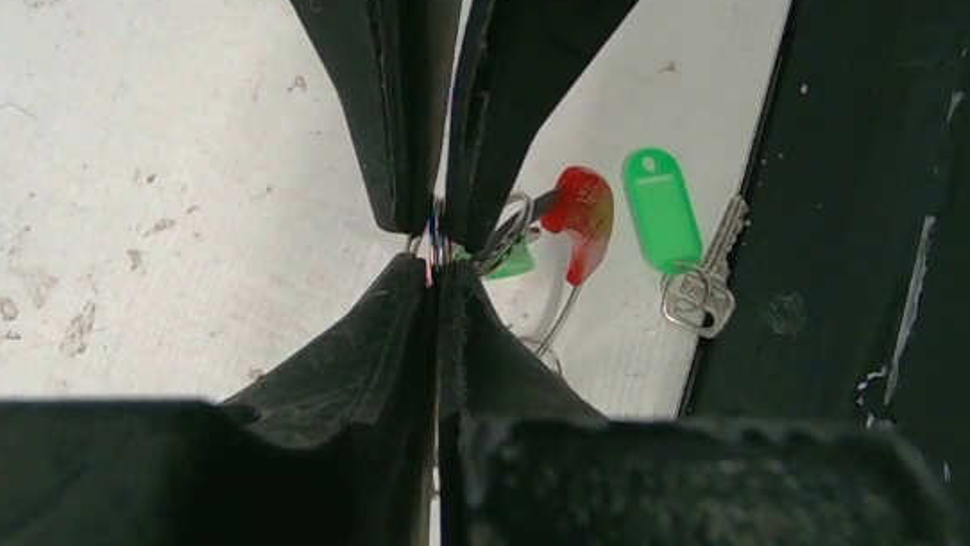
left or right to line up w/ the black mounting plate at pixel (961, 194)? Right
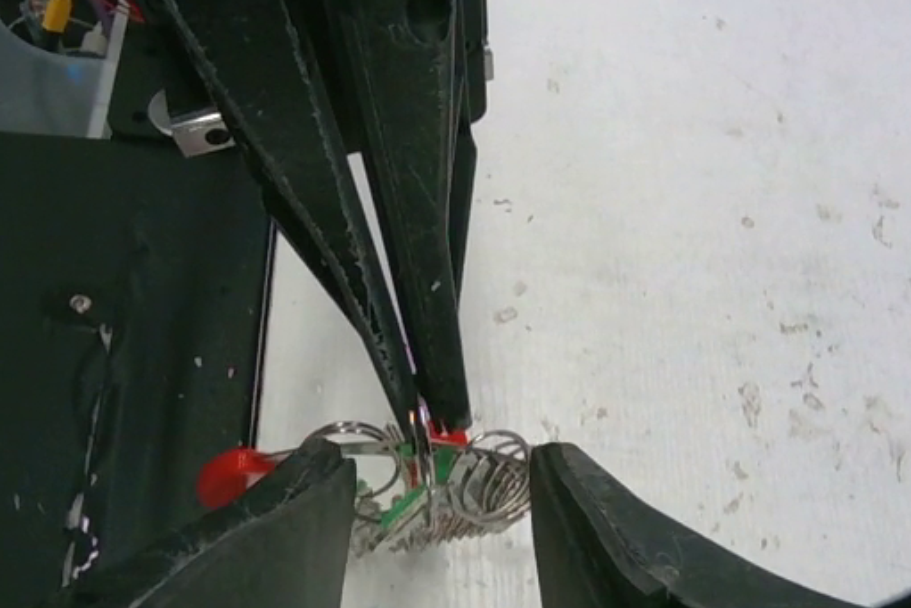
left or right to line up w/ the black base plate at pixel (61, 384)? Left
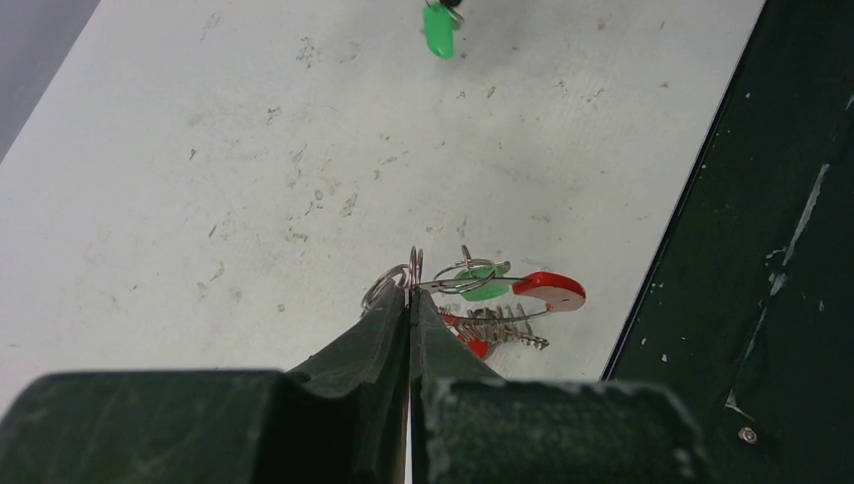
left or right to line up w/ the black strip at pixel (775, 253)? Right
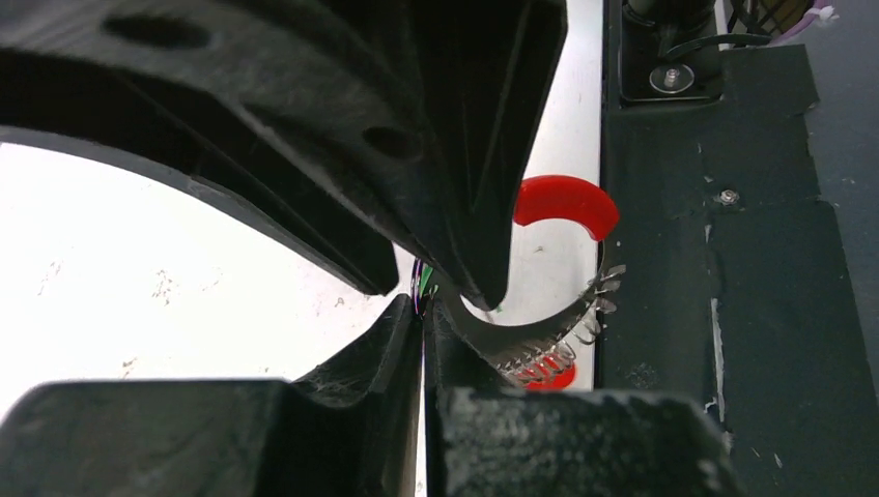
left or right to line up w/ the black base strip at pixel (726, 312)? Right
